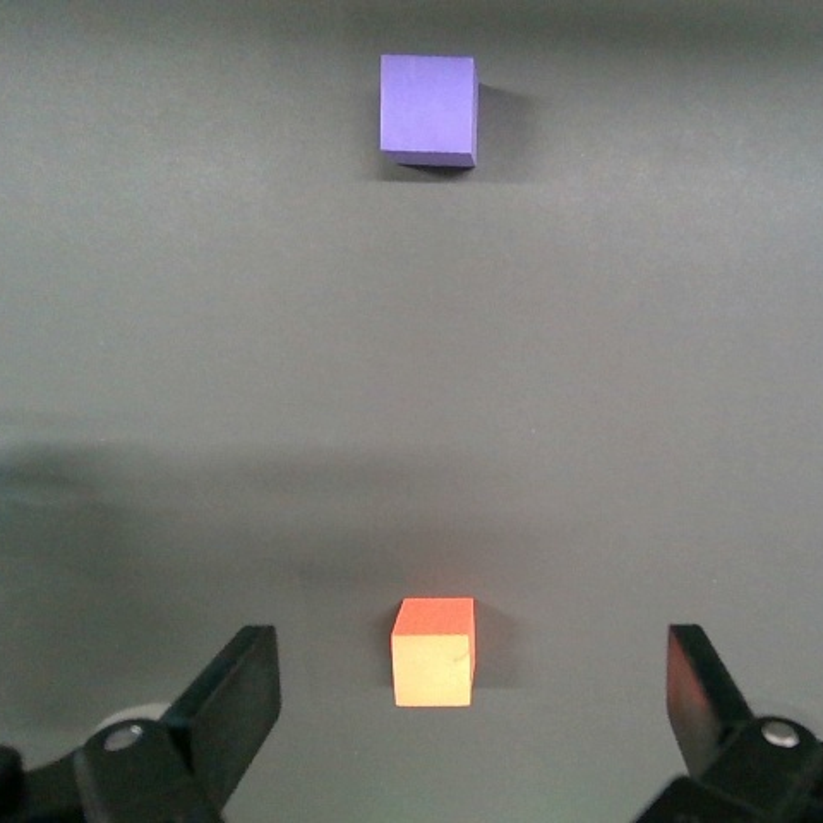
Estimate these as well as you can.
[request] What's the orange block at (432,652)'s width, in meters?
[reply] Close to 0.065 meters.
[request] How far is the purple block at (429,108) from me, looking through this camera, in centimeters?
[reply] Approximately 43.5 centimeters.
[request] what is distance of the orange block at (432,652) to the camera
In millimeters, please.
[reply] 515 millimeters, roughly.
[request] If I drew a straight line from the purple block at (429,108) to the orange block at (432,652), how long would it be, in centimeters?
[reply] 39.5 centimeters
